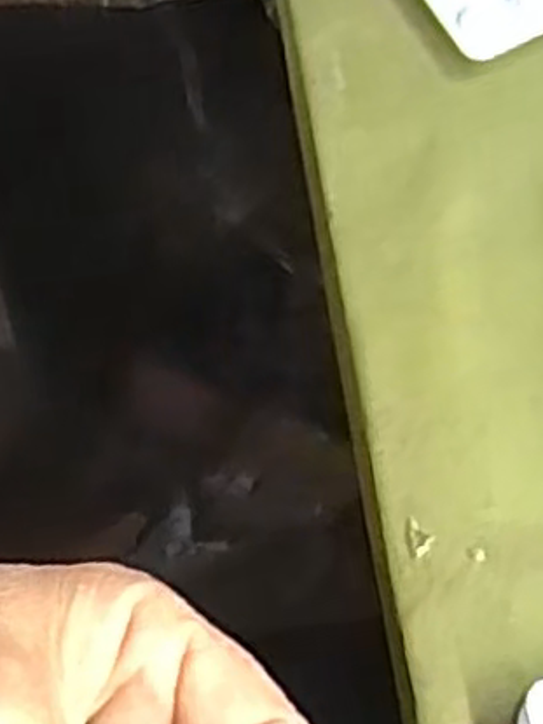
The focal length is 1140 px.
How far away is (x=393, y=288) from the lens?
28.3 cm

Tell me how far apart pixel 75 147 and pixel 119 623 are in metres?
0.720

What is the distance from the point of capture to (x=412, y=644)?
251 mm

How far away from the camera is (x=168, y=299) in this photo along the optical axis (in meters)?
0.916

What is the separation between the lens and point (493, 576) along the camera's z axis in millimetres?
258

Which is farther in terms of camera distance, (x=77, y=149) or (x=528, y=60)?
(x=77, y=149)

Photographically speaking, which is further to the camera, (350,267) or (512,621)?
(350,267)

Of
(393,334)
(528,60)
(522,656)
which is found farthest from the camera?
(528,60)

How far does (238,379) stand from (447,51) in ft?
2.038

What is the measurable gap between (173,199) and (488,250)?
0.637m

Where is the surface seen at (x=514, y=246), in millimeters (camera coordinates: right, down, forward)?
(59, -28, 285)

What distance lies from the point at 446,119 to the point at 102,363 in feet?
2.137

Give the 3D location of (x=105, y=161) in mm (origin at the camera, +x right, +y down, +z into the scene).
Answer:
(-131, -157, 892)

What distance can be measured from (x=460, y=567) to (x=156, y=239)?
2.231 feet

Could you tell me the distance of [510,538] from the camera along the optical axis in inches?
10.27

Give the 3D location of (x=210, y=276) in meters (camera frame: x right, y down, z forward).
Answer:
(-0.049, -0.068, 0.912)

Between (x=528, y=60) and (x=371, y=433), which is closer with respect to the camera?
(x=371, y=433)

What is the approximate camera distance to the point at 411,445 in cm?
26.7

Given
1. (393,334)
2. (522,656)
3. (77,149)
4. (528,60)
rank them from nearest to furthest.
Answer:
(522,656), (393,334), (528,60), (77,149)

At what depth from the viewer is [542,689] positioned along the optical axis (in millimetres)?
237

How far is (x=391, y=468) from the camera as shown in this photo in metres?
0.264

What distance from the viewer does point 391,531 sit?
25.9 centimetres

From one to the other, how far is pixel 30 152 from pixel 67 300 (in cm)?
12.1
